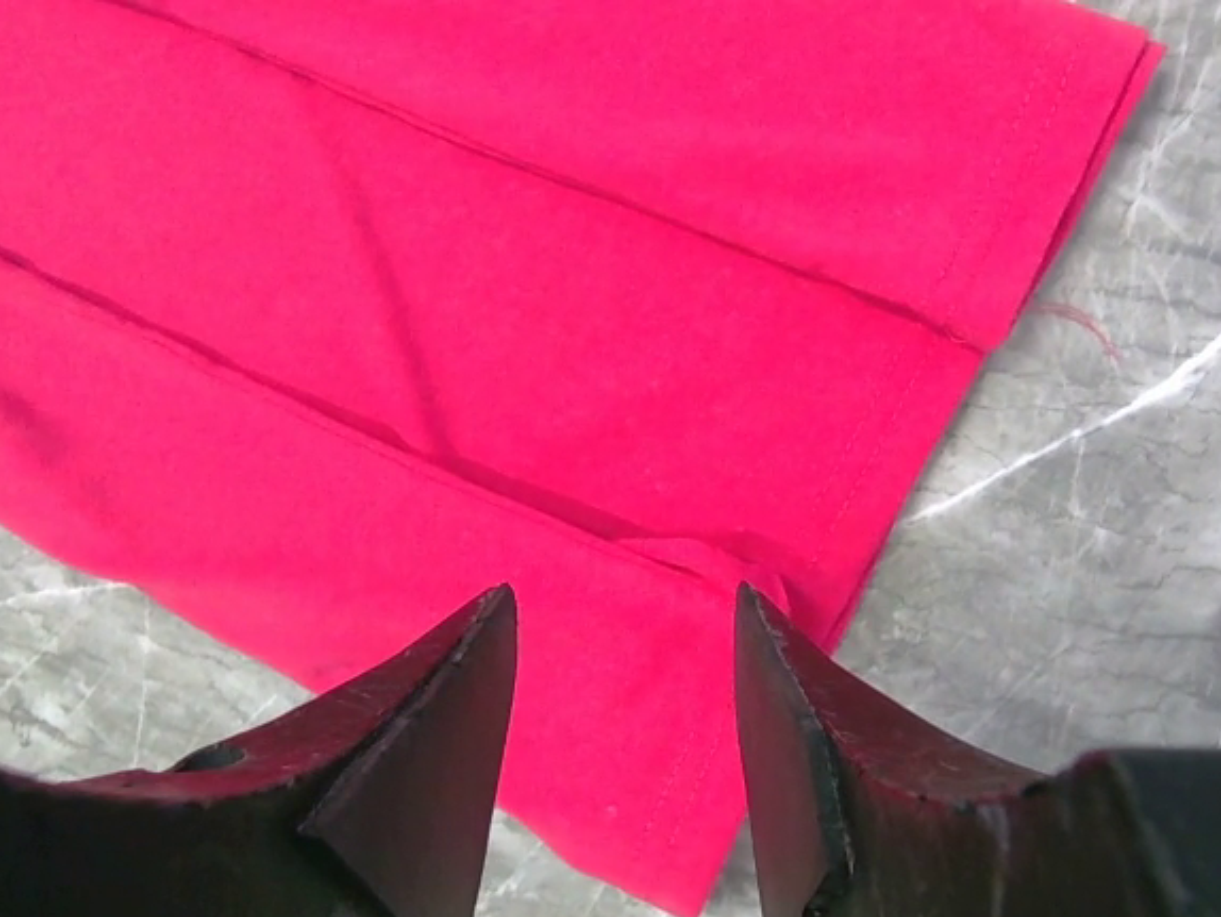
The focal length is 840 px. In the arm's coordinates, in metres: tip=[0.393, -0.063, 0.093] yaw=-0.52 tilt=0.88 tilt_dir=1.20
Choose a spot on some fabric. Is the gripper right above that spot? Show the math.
Fabric: pixel (371, 309)
Where the gripper would land: (680, 575)
Offset right in the picture ≈ -0.091 m
Offset up in the picture ≈ 0.075 m
Picture right, in the arm's axes = (cos(yaw), sin(yaw)) = (cos(-0.52), sin(-0.52)) = (0.868, -0.497)
Picture up, in the arm's axes = (-sin(yaw), cos(yaw)) = (0.497, 0.868)
Move = offset right * picture right + offset up * picture up = -0.091 * (0.868, -0.497) + 0.075 * (0.497, 0.868) = (-0.042, 0.110) m
Goal = tip + move = (0.393, -0.063) + (-0.042, 0.110) = (0.351, 0.047) m
Length of the move = sqrt((-0.042)^2 + 0.110^2) = 0.118 m
Lined up (within 0.02 m)? 0.118 >= 0.02, so no
